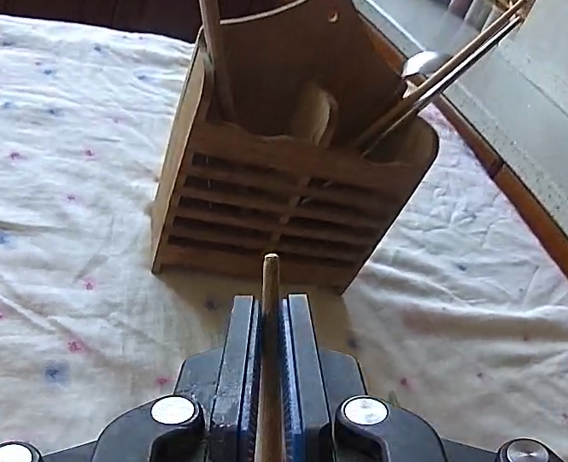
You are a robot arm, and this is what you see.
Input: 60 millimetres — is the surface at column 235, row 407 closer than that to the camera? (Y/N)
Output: N.
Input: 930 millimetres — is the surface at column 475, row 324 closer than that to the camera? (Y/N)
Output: Y.
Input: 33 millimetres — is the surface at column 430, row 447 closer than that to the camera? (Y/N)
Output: N.
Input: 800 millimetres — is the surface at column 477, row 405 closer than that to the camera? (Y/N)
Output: Y.
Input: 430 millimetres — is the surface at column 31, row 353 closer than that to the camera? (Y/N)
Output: Y.
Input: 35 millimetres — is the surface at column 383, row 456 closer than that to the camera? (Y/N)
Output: N.
